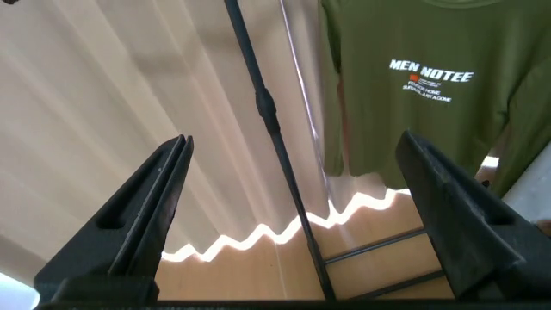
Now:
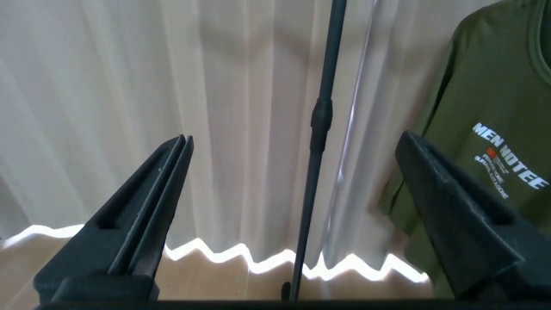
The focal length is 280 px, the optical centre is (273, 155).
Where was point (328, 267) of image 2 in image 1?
[340, 212]
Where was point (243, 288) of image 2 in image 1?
[275, 259]
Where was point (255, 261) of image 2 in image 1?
[277, 233]
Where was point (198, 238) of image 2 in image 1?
[222, 235]
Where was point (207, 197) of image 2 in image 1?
[211, 199]
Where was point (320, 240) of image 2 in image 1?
[323, 193]
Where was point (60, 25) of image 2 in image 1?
[14, 109]
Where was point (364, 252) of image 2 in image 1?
[366, 188]
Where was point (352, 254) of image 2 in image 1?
[357, 193]
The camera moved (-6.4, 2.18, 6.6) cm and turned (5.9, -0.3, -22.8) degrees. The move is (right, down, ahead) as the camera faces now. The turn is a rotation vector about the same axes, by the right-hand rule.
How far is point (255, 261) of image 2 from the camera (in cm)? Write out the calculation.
In image 1: (277, 233)
Lens distortion: small
Corrected for the turn = (277, 233) rotated by (-5.9, 0.3, 22.8) degrees = (241, 260)
Parallax in x = 241 - 255 = -14 px
Pixels from centre = 241 - 273 = -32 px
Depth = (focal length * move right - pixels from centre * move ahead) / parallax = (280 * (-6.4) - (-32) * 6.6) / (-14) = (-1792 - (-211.2)) / (-14) = -1580.8 / (-14) = 112.9 cm
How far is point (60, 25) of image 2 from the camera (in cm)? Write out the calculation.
In image 1: (14, 109)
Lens distortion: small
Corrected for the turn = (14, 109) rotated by (-5.9, 0.3, 22.8) degrees = (55, 45)
Parallax in y = 45 - 25 = 20 px
Pixels from centre = 45 - 155 = -110 px
Depth = (focal length * move down - pixels from centre * move ahead) / parallax = (280 * 2.18 - (-110) * 6.6) / 20 = (610.4 - (-726)) / 20 = 1336.4 / 20 = 66.8 cm
